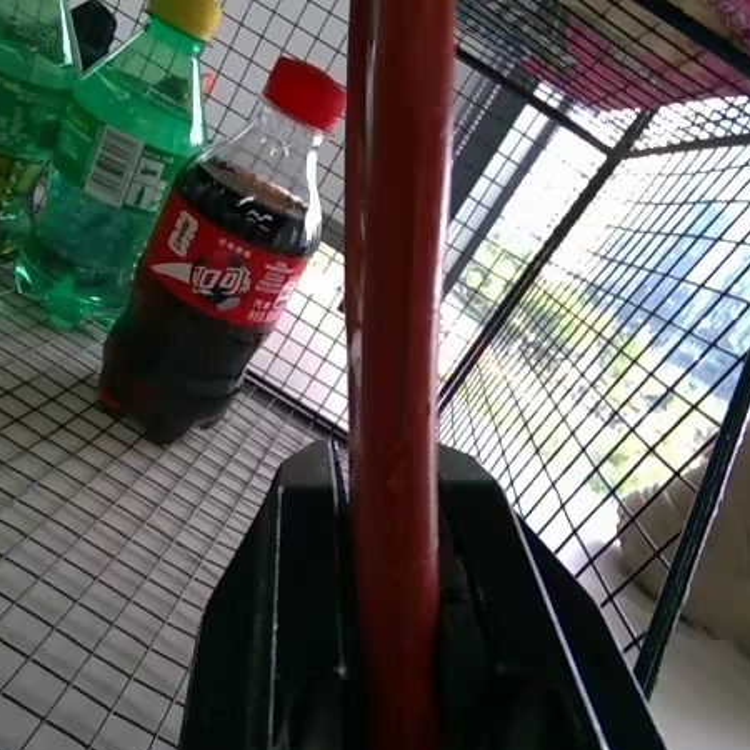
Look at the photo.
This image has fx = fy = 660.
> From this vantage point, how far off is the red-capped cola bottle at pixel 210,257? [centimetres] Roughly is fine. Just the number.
24
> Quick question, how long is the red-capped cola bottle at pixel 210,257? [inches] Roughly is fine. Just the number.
6
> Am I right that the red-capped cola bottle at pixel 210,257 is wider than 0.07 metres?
No.
